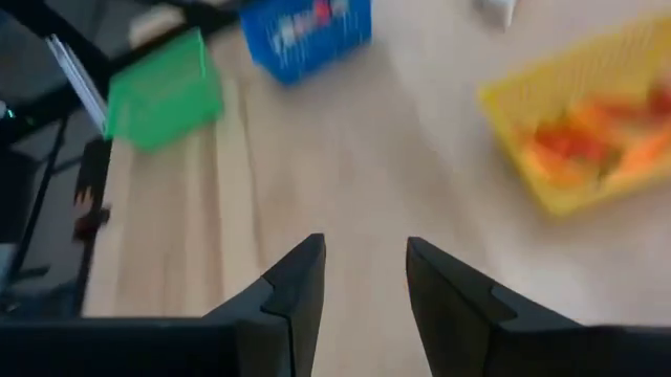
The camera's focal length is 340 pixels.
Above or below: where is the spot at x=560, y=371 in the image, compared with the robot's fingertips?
below

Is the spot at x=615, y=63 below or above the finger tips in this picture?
above

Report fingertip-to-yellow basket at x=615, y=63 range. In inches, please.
11.3 inches

